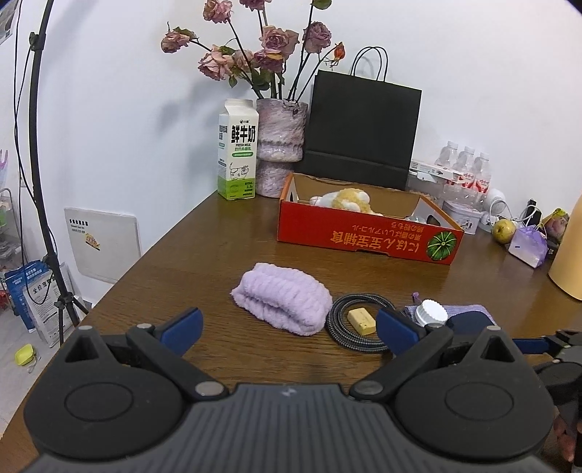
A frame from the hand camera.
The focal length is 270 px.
Which one is farther, camera-wise: the point at x=371, y=340 or the point at x=452, y=117?
The point at x=452, y=117
Compute the depth of the point at x=102, y=171 in camera coordinates.
771 mm
Which one is closer to the lens, the point at x=461, y=90 or the point at x=149, y=202, in this image?
The point at x=461, y=90
camera distance: the point at x=349, y=233 less than the point at x=342, y=64? Write 1 for yes and 0 for no.
1
Length of the straight line joining the point at x=102, y=171 and the point at x=452, y=117?
1140 mm
